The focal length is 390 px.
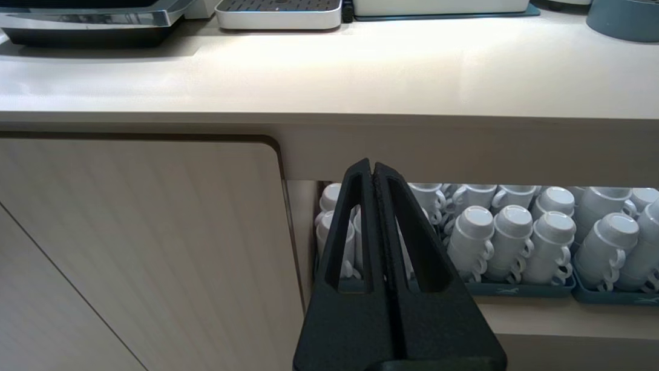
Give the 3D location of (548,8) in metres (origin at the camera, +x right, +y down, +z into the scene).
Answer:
(0.366, -0.296, 0.652)

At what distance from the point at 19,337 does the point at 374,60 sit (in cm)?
99.1

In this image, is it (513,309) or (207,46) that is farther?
(513,309)

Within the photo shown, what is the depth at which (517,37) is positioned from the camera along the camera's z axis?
1.863 ft

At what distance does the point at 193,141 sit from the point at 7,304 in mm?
655

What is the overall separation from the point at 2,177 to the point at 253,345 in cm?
52.8

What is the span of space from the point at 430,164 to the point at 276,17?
0.326m

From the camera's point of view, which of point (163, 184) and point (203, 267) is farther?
point (203, 267)

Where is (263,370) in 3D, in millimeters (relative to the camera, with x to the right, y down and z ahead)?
(-152, 427, 909)

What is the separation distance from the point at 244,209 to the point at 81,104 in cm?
22.5

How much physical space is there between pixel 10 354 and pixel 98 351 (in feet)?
0.865

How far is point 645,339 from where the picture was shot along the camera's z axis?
0.744m

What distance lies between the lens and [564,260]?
2.429 ft

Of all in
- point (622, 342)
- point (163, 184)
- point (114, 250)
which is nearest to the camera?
point (163, 184)

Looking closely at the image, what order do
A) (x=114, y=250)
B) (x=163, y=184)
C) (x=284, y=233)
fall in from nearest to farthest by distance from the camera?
(x=163, y=184) < (x=284, y=233) < (x=114, y=250)

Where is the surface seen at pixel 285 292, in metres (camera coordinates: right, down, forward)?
(-0.075, 0.182, 0.672)

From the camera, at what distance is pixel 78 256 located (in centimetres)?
64.4

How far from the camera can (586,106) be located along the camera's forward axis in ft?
1.390

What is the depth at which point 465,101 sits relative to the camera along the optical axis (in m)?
0.436

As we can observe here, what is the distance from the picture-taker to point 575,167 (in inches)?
17.77

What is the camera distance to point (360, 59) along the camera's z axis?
52.7 cm

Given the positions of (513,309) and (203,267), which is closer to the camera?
(203,267)

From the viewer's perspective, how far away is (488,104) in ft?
1.417
